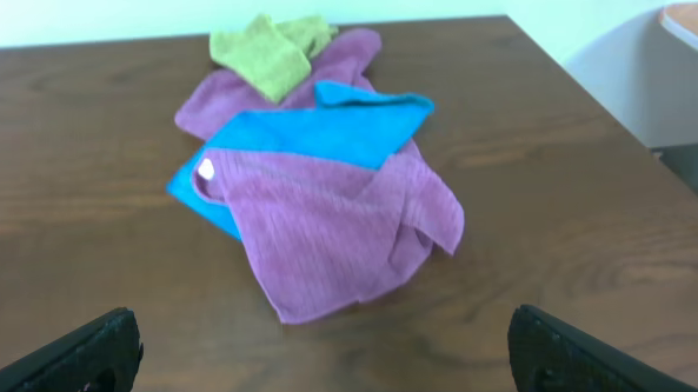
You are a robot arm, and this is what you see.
1. Fingertips: closer than 0.5 meters to the blue cloth at (361, 123)? Write 1 for yes and 0 for no.
1
2. Is the purple cloth at (343, 223) at a distance of less than 0.2 meters from the tips of the gripper fingers? Write 1 for yes and 0 for no.
0
3. Tell me how far the end effector's fingertips are from the small white tag.
~0.343 meters.
